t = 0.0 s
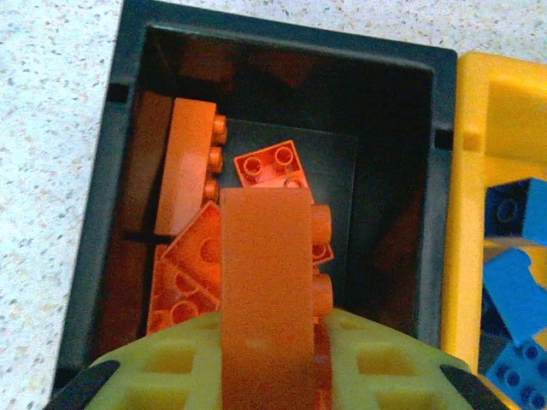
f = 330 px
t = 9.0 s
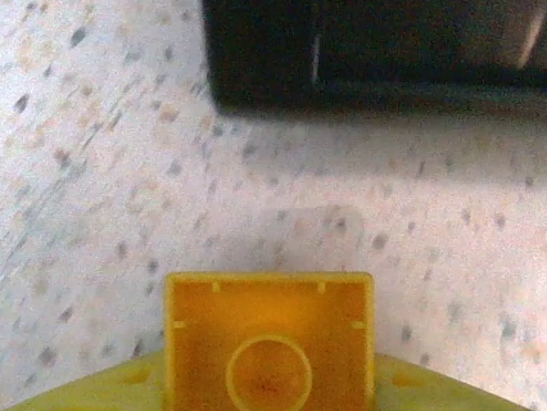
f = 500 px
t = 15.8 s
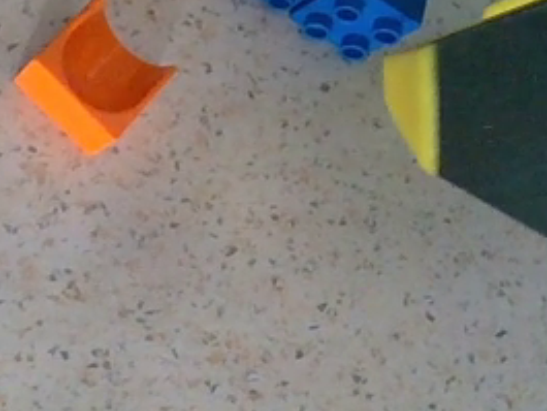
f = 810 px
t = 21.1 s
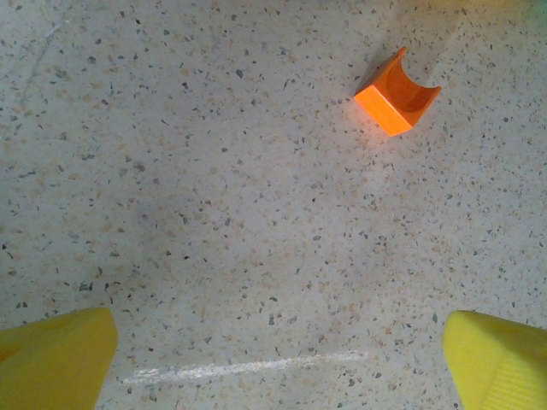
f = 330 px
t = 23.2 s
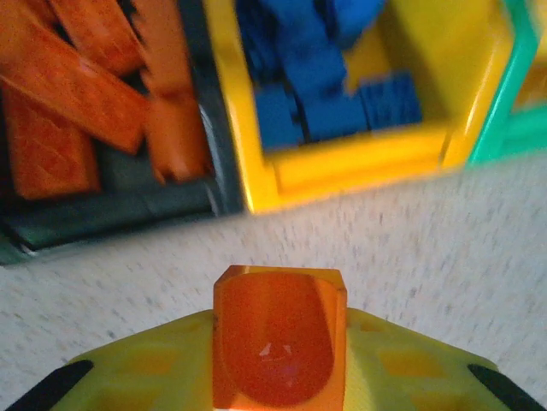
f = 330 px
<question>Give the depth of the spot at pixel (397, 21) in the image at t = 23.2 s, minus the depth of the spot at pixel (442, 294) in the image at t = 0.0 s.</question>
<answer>3.3 inches.</answer>
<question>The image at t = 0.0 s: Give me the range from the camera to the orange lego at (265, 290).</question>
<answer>2.6 inches.</answer>
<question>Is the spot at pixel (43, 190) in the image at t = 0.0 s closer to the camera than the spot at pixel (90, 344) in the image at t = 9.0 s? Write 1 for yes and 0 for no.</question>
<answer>0</answer>
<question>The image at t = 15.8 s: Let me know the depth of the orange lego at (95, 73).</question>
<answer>8.8 inches.</answer>
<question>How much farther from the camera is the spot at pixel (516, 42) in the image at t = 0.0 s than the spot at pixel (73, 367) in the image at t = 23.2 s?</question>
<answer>5.9 inches.</answer>
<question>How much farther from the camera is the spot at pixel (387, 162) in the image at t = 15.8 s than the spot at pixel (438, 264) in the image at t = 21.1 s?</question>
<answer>3.9 inches.</answer>
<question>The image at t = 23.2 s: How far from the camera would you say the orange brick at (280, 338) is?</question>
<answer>3.4 inches.</answer>
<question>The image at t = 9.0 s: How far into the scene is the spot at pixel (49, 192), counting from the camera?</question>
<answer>4.1 inches.</answer>
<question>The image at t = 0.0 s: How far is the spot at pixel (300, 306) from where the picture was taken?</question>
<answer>2.6 inches.</answer>
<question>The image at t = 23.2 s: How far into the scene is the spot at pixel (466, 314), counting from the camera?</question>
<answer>7.9 inches.</answer>
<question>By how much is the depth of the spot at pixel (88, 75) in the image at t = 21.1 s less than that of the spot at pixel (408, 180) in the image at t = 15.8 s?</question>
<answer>6.0 inches.</answer>
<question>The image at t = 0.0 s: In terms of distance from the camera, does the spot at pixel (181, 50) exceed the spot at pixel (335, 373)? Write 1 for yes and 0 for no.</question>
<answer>1</answer>
